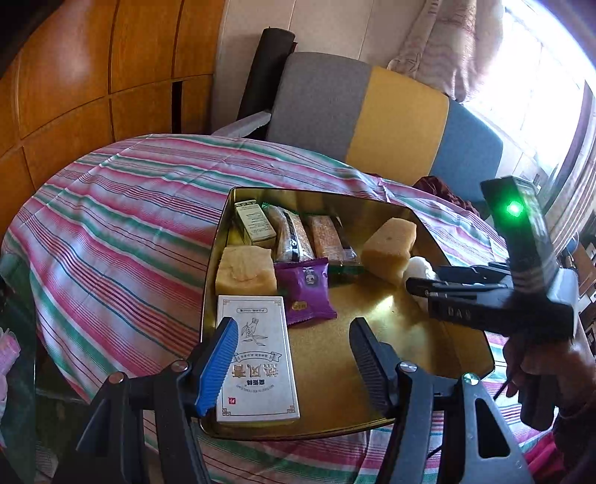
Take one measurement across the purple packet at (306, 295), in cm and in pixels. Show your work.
Physical size ≈ 5.6 cm
Edges: (300, 261), (310, 318)
Apparent size = sqrt((310 - 300)^2 + (318 - 261)^2) = 58 px
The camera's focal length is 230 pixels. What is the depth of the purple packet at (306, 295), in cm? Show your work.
Depth = focal length * physical size / apparent size = 230 * 5.6 / 58 = 22.2 cm
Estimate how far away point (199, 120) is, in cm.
105.9
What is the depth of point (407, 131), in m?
0.78
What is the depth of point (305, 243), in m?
0.27
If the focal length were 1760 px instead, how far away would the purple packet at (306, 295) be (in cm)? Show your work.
Depth = focal length * physical size / apparent size = 1760 * 5.6 / 58 = 169.9 cm
